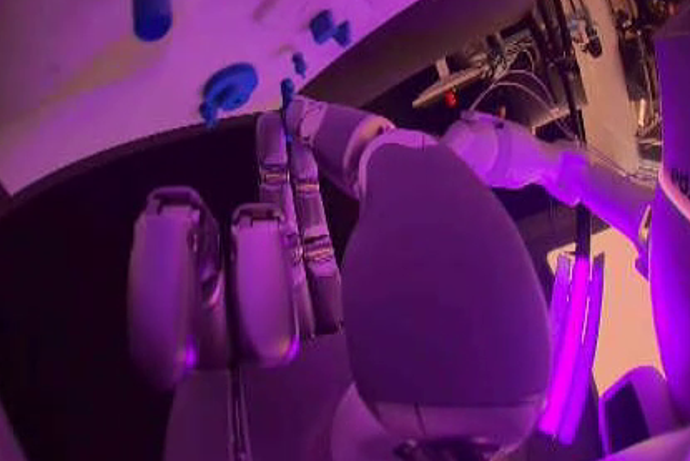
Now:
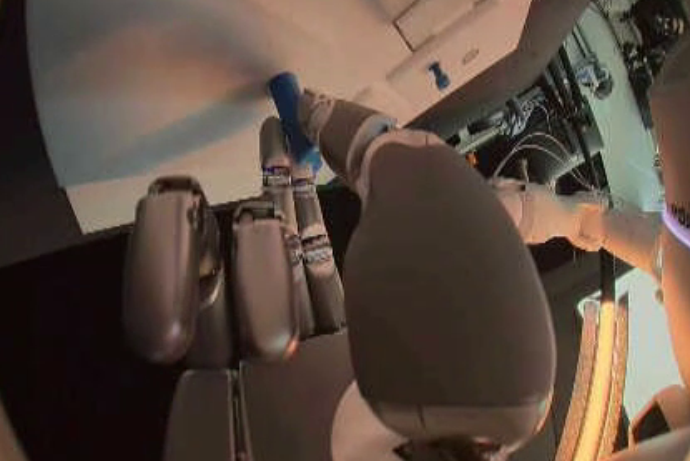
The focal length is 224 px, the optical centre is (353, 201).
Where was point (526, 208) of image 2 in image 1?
[502, 147]
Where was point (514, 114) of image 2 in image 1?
[497, 54]
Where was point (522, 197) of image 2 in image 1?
[499, 135]
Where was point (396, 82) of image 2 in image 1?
out of view
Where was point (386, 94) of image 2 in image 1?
out of view
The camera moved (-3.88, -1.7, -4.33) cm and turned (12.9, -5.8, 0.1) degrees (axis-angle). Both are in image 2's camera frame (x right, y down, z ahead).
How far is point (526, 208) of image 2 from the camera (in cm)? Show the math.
Match in image 1: (502, 147)
Lens distortion: too large to triangulate
Estimated depth ≈ 38.5 cm
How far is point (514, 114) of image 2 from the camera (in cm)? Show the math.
Match in image 1: (497, 54)
Lens distortion: too large to triangulate
Estimated depth ≈ 116.8 cm
